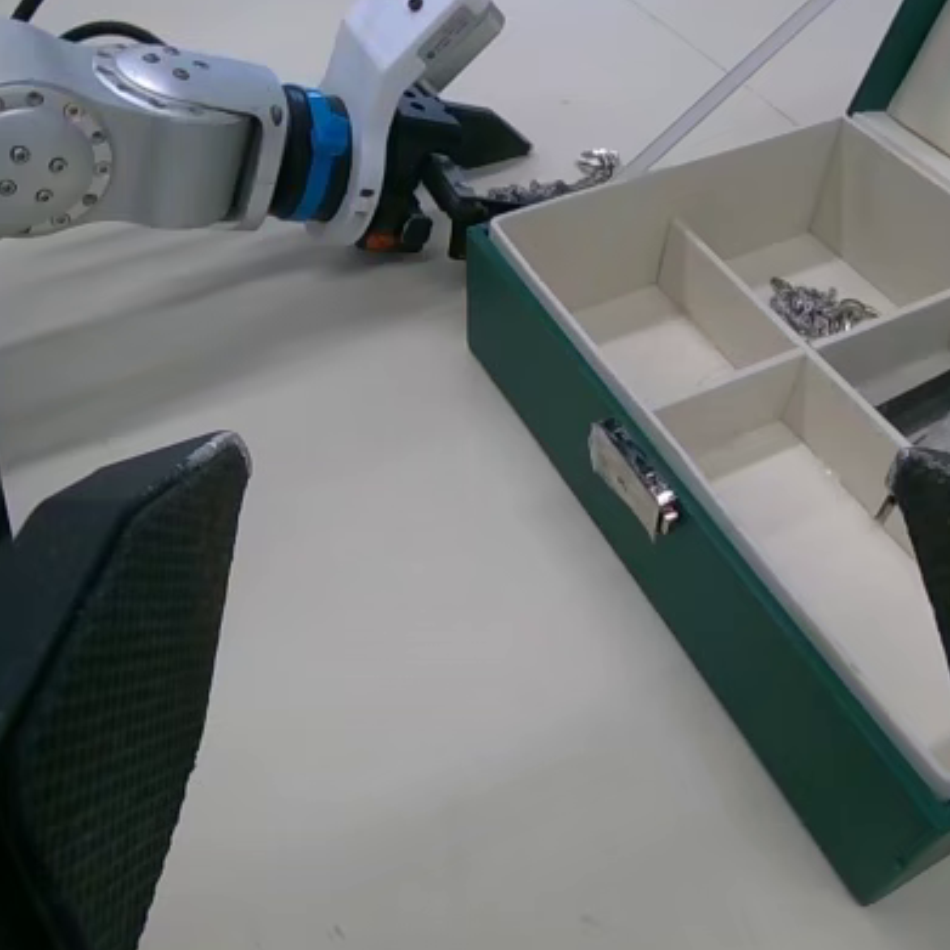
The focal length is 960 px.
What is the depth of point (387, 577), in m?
0.300
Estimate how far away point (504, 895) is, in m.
0.238
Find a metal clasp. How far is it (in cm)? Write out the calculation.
Position in the image: (623, 465)
Endpoints: (592, 428), (672, 529)
Apparent span = √((672 - 592)² + (529 - 428)²) = 129 px
Real span ≈ 3.7 cm
Distance from the camera = focal length · real span / apparent span = 960 · 3.7 / 129 = 27.5 cm
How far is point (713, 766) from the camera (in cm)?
26.1
